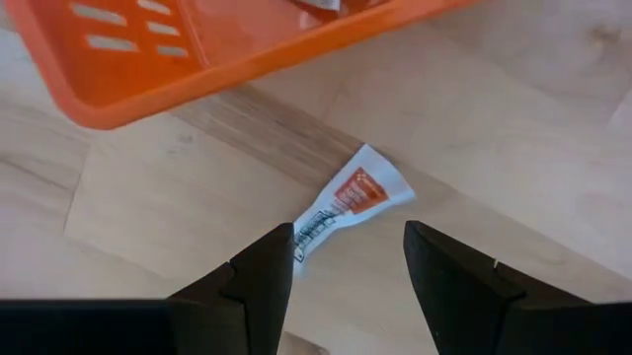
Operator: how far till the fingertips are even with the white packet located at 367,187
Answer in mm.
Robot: Around 19 millimeters.
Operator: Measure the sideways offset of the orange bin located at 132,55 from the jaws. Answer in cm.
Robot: 6 centimeters left.
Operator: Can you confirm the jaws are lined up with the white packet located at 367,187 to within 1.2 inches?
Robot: Yes.
